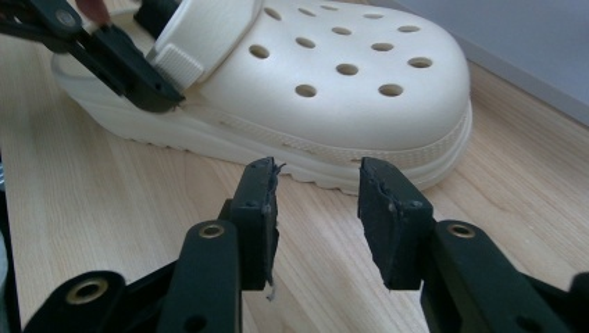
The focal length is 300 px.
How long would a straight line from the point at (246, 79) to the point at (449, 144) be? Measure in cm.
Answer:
10.1 cm
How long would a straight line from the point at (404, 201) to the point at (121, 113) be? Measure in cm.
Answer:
18.0 cm
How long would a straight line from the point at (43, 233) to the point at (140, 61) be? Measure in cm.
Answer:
15.3 cm
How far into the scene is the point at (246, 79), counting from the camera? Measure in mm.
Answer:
135 mm
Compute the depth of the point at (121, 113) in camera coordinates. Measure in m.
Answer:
0.187 m
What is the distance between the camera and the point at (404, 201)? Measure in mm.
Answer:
73 mm
